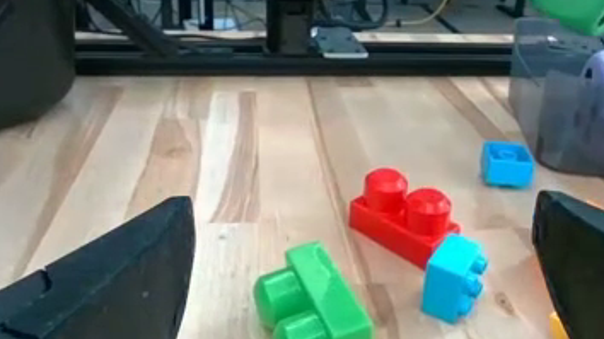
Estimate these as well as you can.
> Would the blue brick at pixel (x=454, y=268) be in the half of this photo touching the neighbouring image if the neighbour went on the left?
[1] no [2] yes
1
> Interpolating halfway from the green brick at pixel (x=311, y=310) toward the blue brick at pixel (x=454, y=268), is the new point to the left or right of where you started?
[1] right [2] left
1
